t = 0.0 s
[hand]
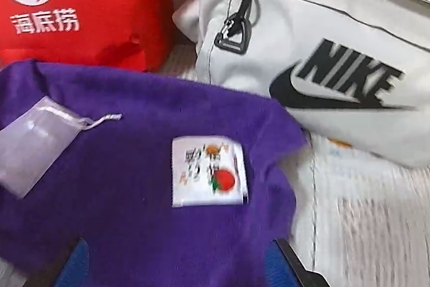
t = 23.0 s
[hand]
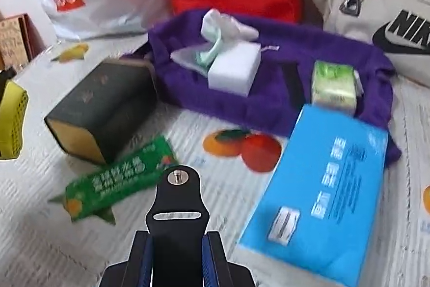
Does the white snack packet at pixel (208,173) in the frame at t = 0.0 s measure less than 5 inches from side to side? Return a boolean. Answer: True
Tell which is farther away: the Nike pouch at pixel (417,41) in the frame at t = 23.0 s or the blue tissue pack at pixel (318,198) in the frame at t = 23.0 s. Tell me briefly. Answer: The Nike pouch.
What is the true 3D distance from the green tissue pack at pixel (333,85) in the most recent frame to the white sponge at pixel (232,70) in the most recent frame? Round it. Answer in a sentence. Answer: It comes to 5 inches.
